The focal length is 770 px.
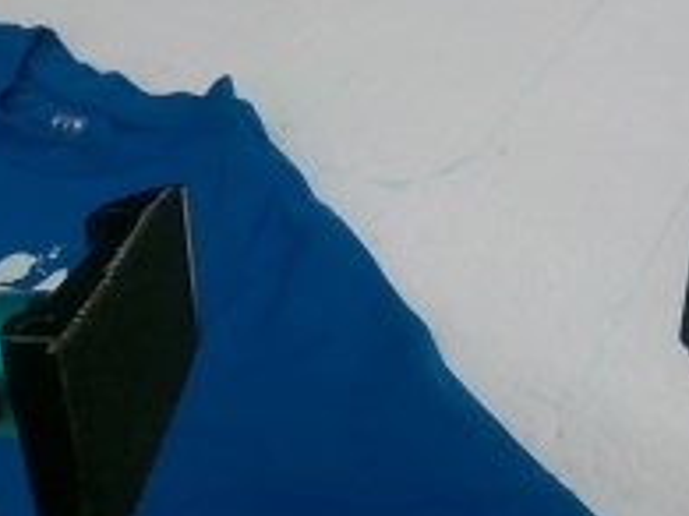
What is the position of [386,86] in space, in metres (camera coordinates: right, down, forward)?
(0.018, -0.070, 0.313)

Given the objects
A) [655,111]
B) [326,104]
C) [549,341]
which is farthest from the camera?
[326,104]

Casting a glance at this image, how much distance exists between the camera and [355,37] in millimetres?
343

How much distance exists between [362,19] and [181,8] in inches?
3.77

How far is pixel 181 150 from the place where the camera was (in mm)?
290

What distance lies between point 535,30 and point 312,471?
221 mm

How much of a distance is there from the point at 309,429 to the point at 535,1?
0.234 m

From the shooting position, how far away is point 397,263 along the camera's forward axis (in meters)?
0.247

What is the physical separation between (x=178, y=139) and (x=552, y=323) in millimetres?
156

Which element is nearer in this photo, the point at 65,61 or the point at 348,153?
the point at 348,153

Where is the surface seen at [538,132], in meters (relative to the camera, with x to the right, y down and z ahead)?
(0.072, -0.046, 0.280)

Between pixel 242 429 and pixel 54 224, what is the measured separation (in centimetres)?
12.0

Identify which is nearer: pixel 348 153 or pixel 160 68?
pixel 348 153

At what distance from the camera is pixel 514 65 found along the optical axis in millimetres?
311

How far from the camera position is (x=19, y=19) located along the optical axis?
401 mm

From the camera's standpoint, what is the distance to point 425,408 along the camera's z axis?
201 millimetres

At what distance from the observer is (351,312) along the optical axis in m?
0.226

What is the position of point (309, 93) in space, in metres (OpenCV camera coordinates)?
(-0.014, -0.068, 0.318)

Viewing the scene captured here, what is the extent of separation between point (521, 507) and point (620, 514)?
0.027 metres

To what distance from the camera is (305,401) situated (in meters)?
0.210

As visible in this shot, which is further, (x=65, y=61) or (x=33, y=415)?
(x=65, y=61)

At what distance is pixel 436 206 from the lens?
0.262 meters

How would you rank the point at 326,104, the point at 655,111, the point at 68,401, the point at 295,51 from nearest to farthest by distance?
the point at 68,401 < the point at 655,111 < the point at 326,104 < the point at 295,51
